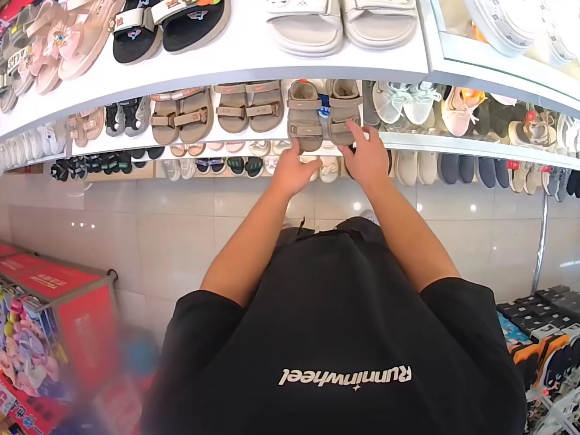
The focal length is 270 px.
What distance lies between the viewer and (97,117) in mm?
663

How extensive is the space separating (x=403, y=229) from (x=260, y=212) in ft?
0.838

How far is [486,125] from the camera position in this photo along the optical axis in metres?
0.943

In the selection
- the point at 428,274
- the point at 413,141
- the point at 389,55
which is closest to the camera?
the point at 389,55

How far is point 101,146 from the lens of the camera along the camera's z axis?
709 mm

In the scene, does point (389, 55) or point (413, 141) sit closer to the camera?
point (389, 55)

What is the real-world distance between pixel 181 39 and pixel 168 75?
1.78 inches

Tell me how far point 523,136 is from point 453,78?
807 millimetres

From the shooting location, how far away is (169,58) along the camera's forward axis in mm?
235

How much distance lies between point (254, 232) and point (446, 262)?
0.330 meters

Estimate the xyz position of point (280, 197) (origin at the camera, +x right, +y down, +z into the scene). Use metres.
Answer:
(-0.017, -0.037, 0.493)

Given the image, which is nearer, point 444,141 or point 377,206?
point 377,206

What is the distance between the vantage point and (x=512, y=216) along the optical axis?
1.435 metres

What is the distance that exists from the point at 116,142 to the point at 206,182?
32.03 inches

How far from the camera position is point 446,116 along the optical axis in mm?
706

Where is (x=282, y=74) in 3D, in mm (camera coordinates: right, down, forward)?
(-8, -141, 241)

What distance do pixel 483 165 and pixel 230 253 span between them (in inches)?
51.29

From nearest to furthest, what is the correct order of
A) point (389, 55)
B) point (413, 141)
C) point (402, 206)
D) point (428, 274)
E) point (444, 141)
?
point (389, 55) → point (428, 274) → point (402, 206) → point (413, 141) → point (444, 141)

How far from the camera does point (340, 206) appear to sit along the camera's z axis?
1.498 m

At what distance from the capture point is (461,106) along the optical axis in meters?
0.628

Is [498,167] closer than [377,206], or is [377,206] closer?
[377,206]

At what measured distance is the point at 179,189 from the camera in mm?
1570

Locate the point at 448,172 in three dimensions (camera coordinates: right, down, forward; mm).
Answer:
(740, -201, 1090)
